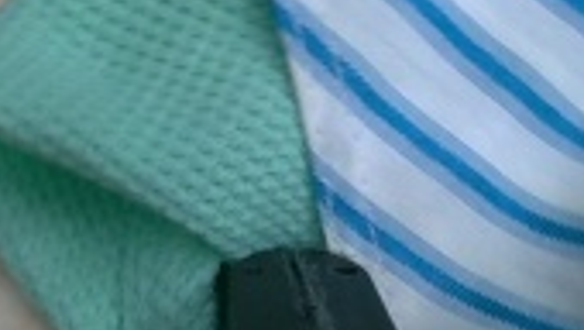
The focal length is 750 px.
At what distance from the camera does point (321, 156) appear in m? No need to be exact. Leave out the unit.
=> 0.09
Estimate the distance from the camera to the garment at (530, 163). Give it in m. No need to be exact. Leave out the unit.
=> 0.10
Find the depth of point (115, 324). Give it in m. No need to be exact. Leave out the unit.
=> 0.09
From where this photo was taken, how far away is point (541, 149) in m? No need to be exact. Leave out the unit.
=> 0.10
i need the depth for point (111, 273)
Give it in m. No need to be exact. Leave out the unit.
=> 0.09
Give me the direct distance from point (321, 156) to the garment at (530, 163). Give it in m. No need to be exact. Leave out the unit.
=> 0.03
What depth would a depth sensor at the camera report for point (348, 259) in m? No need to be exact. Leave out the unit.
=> 0.09
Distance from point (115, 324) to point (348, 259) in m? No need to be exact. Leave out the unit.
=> 0.03
